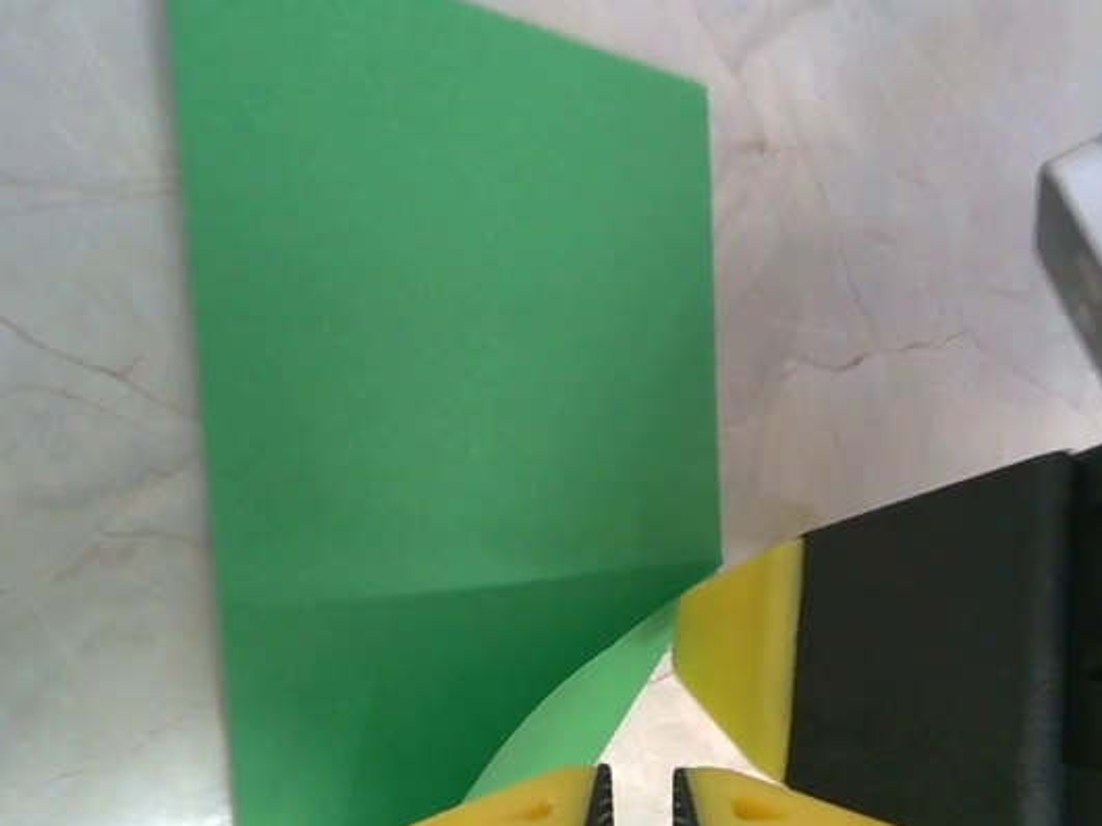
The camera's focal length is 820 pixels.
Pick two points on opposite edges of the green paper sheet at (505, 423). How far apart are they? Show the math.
Physical size ≈ 9.6 cm
Edge pixels: (208, 447), (715, 407)
Size in pixels = √((715 - 208)² + (447 - 407)²) = 509 px
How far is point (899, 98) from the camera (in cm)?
19.9
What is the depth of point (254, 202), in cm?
12.1
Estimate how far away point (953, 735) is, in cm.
10.5
